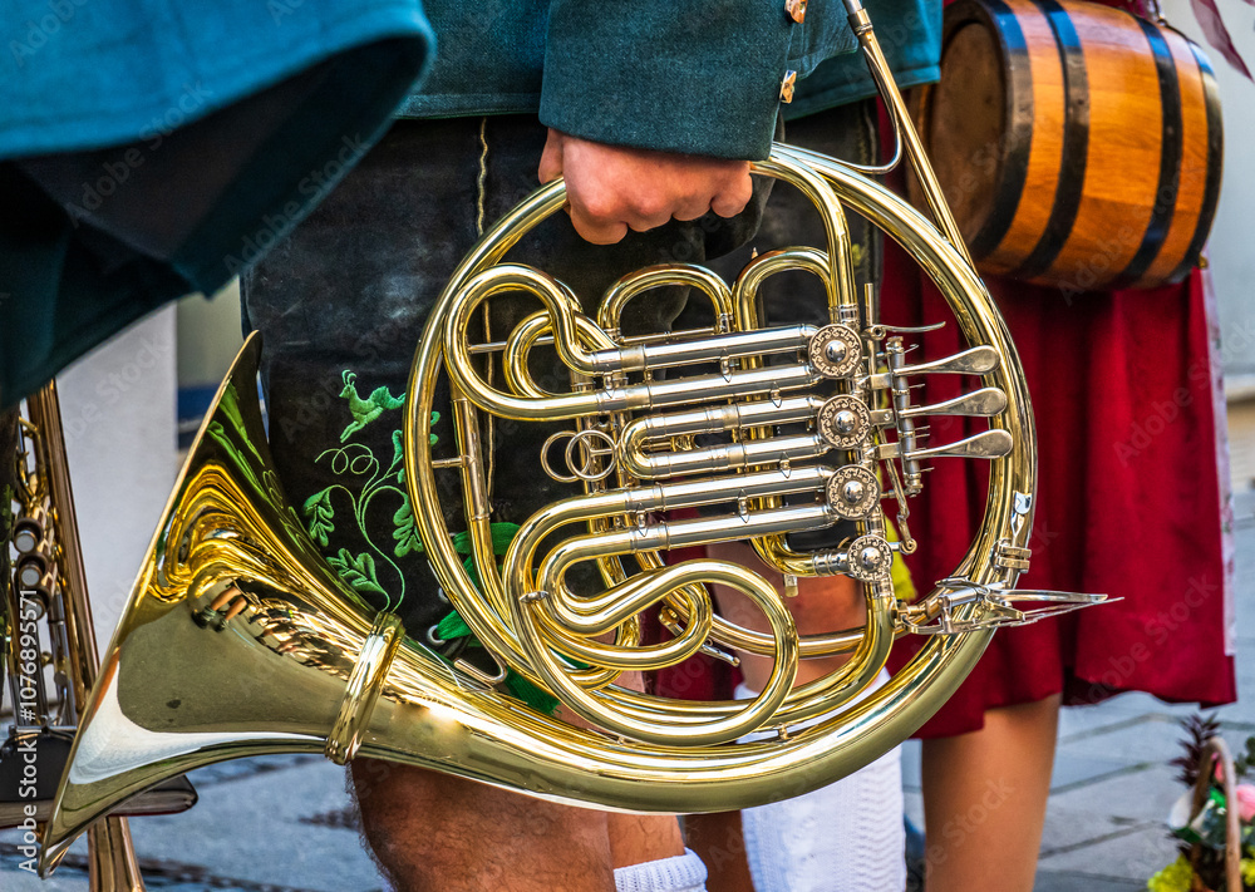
Could you work out the distance between the valve lever @ (956, 449) and the red skirt @ (1088, 501)?
A. 407 millimeters
B. 192 millimeters
A. 407 millimeters
Could you work out the distance between the barrel metal hoop @ (1166, 158) and the lederhosen @ (378, 326)?
A. 254 millimeters
B. 530 millimeters
B. 530 millimeters
Could you work out the distance between point (640, 93) and point (370, 491)?
A. 254 millimeters
B. 34 millimeters
C. 130 millimeters
D. 67 millimeters
A. 254 millimeters
Could you work out the distance between point (515, 626) and point (323, 142)?
A. 460 millimeters
B. 283 millimeters
B. 283 millimeters
What's the range from the camera to the valve lever @ (956, 449)?
A. 314 millimeters
B. 1780 millimeters
C. 560 millimeters
D. 998 millimeters
D. 998 millimeters
Distance of the red skirt @ (1088, 501) from the lens?
A. 1367 millimeters
B. 401 millimeters
C. 741 millimeters
D. 217 millimeters
A. 1367 millimeters
Which is farther out, the barrel metal hoop @ (1166, 158) or the lederhosen?
A. the lederhosen
B. the barrel metal hoop
B. the barrel metal hoop
In this picture, how far from the camera is point (515, 626)?
A. 8887 millimeters
B. 950 millimeters
C. 2002 millimeters
D. 4218 millimeters
B. 950 millimeters
